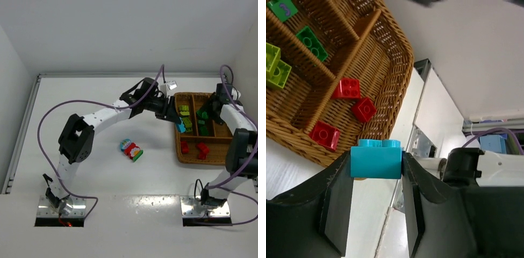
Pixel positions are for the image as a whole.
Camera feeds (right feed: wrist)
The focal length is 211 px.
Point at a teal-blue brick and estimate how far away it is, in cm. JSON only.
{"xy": [375, 158], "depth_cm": 12.8}
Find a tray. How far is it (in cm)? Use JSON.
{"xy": [385, 59], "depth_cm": 44.5}
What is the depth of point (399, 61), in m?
0.441
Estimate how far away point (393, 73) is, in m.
0.435
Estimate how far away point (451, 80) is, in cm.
63.7
